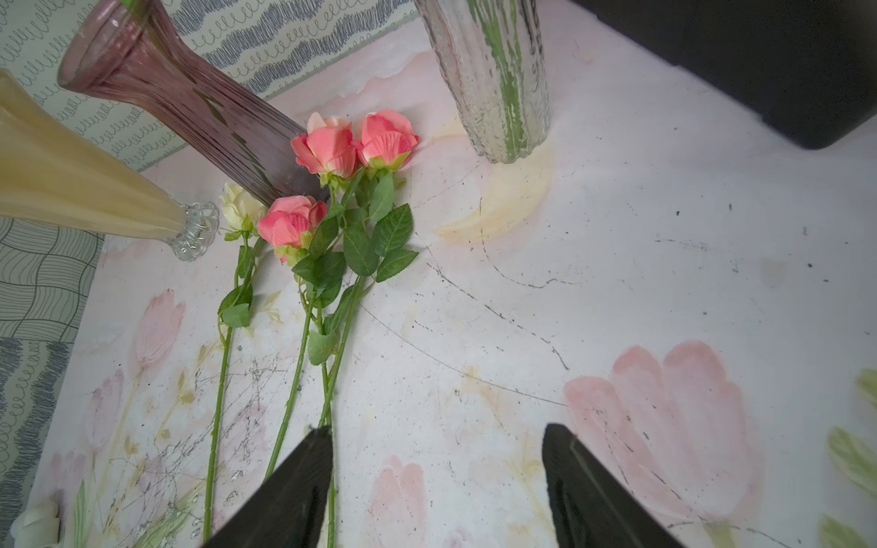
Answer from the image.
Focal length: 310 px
[request] When pixel columns are numbered from the right, which object has the smaller column index, the purple vase or the big pink rose seen at (385,145)? Return JSON.
[reply] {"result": "the big pink rose"}
[request] In a mirror-image copy of this picture, where would the purple vase be relative to the big pink rose seen at (385,145): right or left? Return JSON.
[reply] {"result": "right"}
[request] If you rotated this photo by 180 degrees, would the purple vase be the lower of the two, compared with the big pink rose seen at (385,145)? Return JSON.
[reply] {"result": "yes"}
[request] In a depth map where nearer surfaces are rendered brighter, which of the big pink rose seen at (385,145) or the purple vase would appear darker? Return JSON.
[reply] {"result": "the big pink rose"}
